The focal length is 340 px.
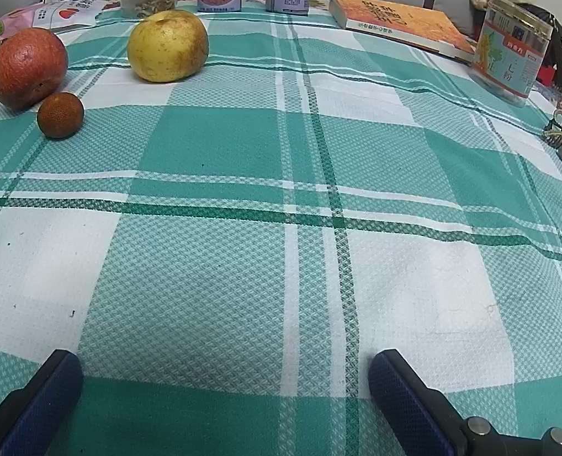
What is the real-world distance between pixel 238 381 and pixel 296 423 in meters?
0.02

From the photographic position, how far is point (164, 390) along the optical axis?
0.10m

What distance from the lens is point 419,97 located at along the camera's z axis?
267mm

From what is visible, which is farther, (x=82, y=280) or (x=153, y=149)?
(x=153, y=149)

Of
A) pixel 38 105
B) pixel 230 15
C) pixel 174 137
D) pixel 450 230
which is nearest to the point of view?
pixel 450 230

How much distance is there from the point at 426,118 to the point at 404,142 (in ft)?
0.18

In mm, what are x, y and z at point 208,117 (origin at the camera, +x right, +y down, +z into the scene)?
(-43, -70, 203)

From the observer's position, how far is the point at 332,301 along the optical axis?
12.7 cm

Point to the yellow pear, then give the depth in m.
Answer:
(168, 46), 0.208 m

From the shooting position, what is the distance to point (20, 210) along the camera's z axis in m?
0.14

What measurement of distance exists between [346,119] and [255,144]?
2.85 inches

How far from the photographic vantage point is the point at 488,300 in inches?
5.41

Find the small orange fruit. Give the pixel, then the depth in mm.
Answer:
(60, 114), 167 mm

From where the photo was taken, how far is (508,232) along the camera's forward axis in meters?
0.17

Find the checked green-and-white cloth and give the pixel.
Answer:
(219,262)

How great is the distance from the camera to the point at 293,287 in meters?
0.13

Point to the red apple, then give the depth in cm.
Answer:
(28, 66), 17.2 cm

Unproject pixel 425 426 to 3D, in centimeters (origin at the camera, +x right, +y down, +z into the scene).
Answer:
(3.9, 4.9, 7.1)

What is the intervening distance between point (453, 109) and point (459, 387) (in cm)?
24.6

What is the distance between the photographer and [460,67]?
0.38 m
